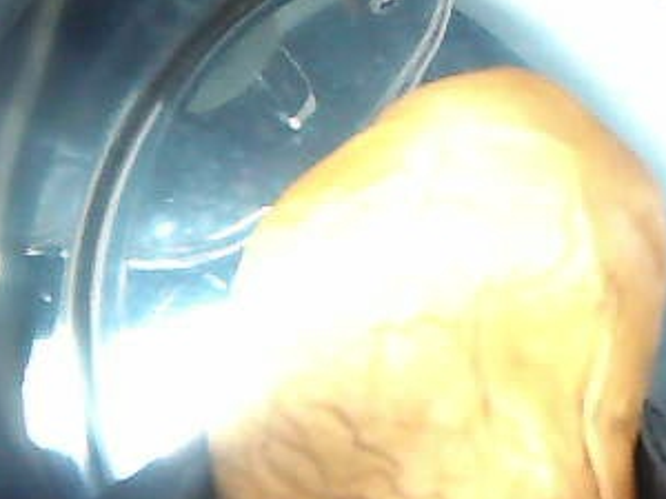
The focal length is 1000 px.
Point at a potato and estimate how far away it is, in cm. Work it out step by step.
Position in the image: (451, 291)
Edge pixels: (267, 392), (636, 430)
Span in pixels = √((636 - 267)² + (430 - 392)²) = 371 px
True span ≈ 3.7 cm
Depth = focal length · true span / span in pixels = 1000 · 3.7 / 371 = 10.0 cm
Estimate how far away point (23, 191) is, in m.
0.160
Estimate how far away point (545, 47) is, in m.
0.174
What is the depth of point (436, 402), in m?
0.097
